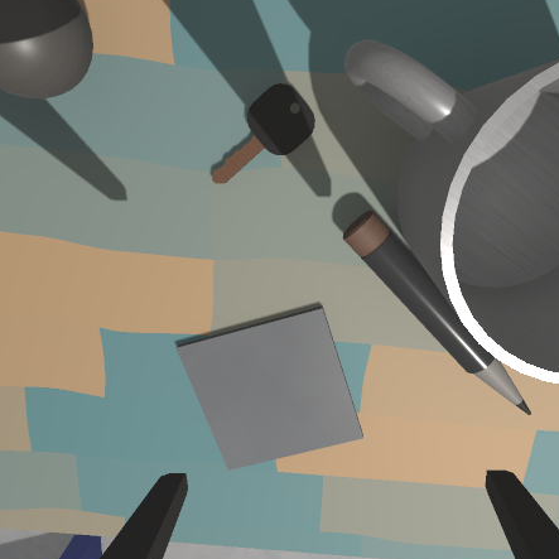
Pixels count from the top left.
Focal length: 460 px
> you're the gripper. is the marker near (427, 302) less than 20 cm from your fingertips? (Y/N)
Y.
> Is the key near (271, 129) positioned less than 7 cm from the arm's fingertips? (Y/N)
N.
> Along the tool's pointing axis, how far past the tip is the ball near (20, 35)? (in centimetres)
6.1
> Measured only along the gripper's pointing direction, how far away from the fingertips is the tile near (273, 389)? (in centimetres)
9.6
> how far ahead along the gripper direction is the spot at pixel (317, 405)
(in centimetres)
9.5
